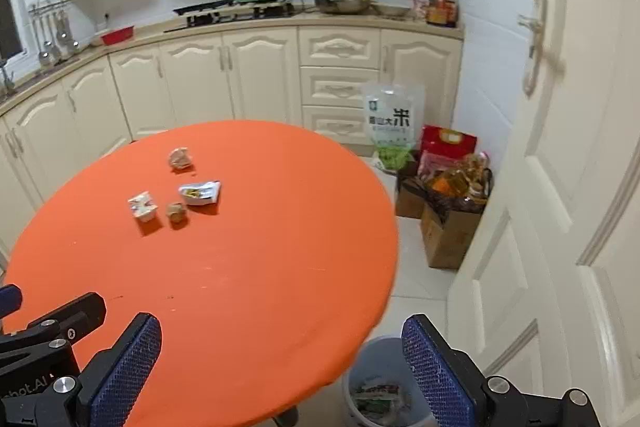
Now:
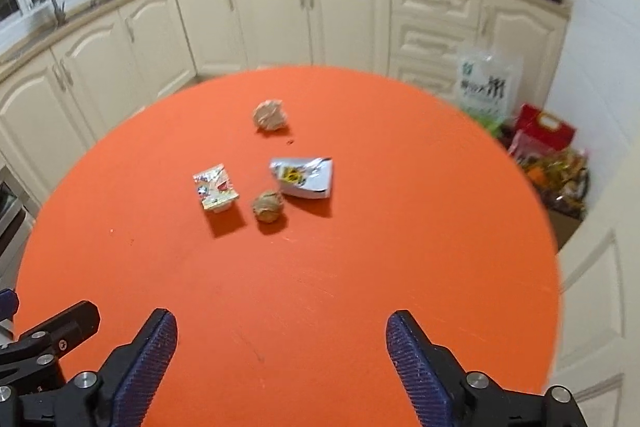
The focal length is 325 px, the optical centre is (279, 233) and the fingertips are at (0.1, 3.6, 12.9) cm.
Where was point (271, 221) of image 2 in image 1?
[179, 221]
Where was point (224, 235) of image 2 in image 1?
[149, 234]
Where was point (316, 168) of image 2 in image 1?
[209, 187]
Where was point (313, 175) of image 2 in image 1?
[207, 192]
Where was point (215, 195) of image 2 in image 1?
[142, 209]
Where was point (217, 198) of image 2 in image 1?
[143, 210]
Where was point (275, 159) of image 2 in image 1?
[182, 185]
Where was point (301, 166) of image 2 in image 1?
[199, 188]
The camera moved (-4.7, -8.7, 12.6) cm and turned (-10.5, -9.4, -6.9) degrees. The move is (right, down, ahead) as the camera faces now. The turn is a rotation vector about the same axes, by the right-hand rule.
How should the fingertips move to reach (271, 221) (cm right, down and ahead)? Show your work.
In image 1: (179, 221)
Lens distortion: small
Without the rotation = (179, 221) rotated by (10.5, 9.4, 6.9) degrees = (239, 153)
Disparity in y = 153 - 221 = -68 px
Pixels from centre = 153 - 233 = -80 px
Depth = (focal length * move down - pixels from centre * move ahead) / disparity = (325 * (-8.7) - (-80) * 12.6) / (-68) = (-2827.5 - (-1008)) / (-68) = -1819.5 / (-68) = 26.8 cm
Right of the camera = (x - centre x) * depth / focal length = (271 - 279) * 26.8 / 325 = -0.7 cm
Down from the camera = (y - centre y) * depth / focal length = (221 - 233) * 26.8 / 325 = -1.0 cm
Offset = (right, down, depth) - fingertips = (-0.7, -1.0, 26.8) - (0.1, 3.6, 12.9) = (-0.8, -4.6, 13.9) cm
Between the fingers? no
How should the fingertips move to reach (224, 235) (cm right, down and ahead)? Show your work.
In image 1: (149, 234)
Lens distortion: small
Without the rotation = (149, 234) rotated by (10.5, 9.4, 6.9) degrees = (210, 163)
Disparity in y = 163 - 235 = -72 px
Pixels from centre = 163 - 233 = -70 px
Depth = (focal length * move down - pixels from centre * move ahead) / disparity = (325 * (-8.7) - (-70) * 12.6) / (-72) = (-2827.5 - (-882)) / (-72) = -1945.5 / (-72) = 27.0 cm
Right of the camera = (x - centre x) * depth / focal length = (224 - 279) * 27.0 / 325 = -4.6 cm
Down from the camera = (y - centre y) * depth / focal length = (235 - 233) * 27.0 / 325 = 0.2 cm
Offset = (right, down, depth) - fingertips = (-4.6, 0.2, 27.0) - (0.1, 3.6, 12.9) = (-4.7, -3.4, 14.1) cm
Between the fingers? no
